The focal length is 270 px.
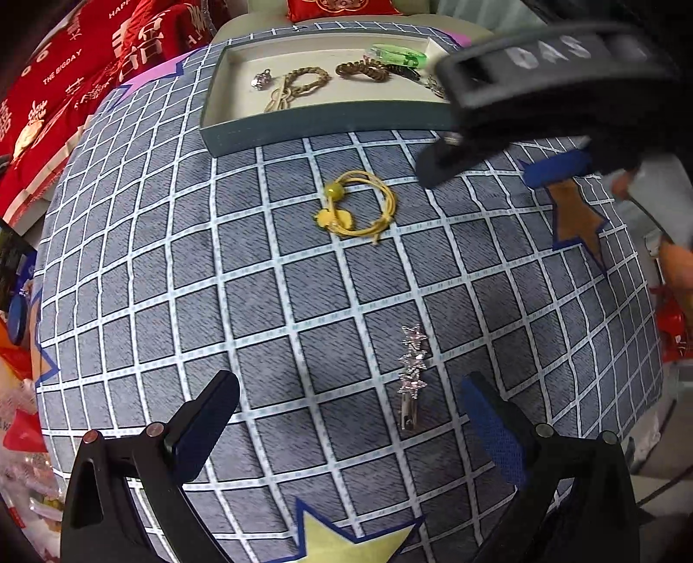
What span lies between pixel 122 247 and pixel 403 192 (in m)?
0.23

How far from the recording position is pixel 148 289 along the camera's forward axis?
0.491 ft

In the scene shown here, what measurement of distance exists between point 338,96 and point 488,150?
8.10 inches

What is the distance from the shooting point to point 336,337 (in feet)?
0.50

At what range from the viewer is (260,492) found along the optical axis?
12.3cm

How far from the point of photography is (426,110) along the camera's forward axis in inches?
7.08

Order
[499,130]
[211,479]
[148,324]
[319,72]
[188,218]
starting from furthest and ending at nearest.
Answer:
[319,72]
[188,218]
[148,324]
[211,479]
[499,130]

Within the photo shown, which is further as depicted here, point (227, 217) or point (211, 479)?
point (227, 217)

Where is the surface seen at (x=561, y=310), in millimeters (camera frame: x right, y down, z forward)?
(172, 11, 168)

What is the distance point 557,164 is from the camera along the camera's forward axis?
0.12 m

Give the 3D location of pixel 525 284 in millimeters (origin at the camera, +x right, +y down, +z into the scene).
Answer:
(133, -9, 171)

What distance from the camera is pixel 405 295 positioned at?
162 mm

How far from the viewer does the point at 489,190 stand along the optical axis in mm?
191

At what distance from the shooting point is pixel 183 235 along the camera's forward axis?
0.527ft

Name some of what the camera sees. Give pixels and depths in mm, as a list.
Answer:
- sparkly pink star hair clip (412, 373): 144 mm
- grey tray (277, 130): 175 mm

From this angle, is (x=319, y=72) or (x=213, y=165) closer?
(x=213, y=165)

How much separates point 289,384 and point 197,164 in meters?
0.19

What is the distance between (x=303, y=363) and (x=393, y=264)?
8.1cm
